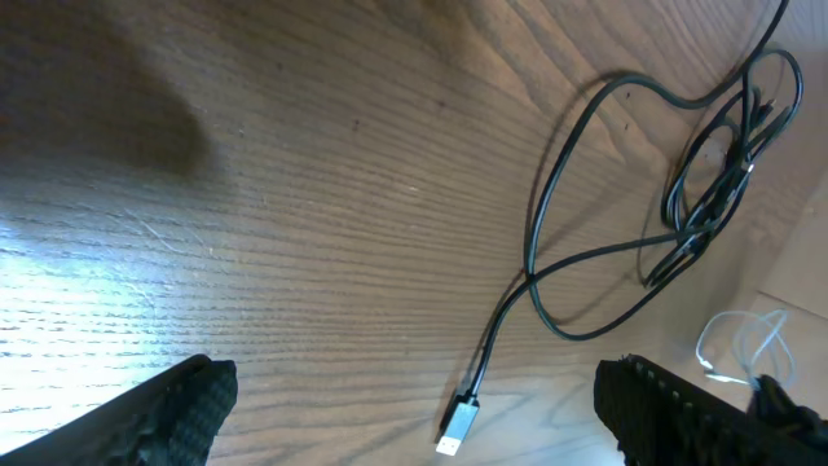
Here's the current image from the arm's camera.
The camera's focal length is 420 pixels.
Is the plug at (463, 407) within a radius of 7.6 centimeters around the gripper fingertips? No.
